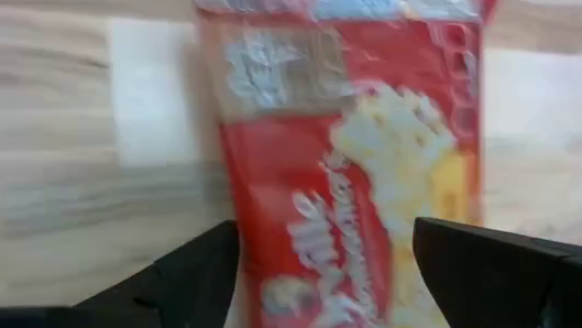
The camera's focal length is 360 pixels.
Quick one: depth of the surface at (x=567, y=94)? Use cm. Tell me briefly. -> About 21 cm.
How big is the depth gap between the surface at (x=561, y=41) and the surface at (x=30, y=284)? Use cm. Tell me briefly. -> Around 11 cm, I think.
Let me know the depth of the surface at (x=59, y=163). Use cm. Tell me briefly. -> Somewhere near 10 cm.
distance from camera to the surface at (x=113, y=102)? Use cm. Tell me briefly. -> Roughly 11 cm from the viewpoint.
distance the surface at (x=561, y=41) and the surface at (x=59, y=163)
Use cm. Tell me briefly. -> Roughly 26 cm in a straight line.
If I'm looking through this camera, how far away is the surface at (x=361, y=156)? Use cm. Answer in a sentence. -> Its depth is about 12 cm.
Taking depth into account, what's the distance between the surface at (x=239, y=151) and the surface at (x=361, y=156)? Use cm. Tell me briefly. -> Roughly 4 cm.
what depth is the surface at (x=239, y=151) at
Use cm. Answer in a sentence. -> It's roughly 11 cm from the lens.
